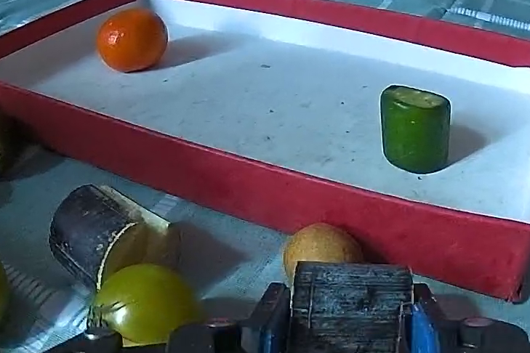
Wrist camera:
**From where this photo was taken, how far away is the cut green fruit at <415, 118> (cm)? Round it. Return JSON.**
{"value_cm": 24}

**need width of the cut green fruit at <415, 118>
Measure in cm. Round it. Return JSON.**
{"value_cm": 3}

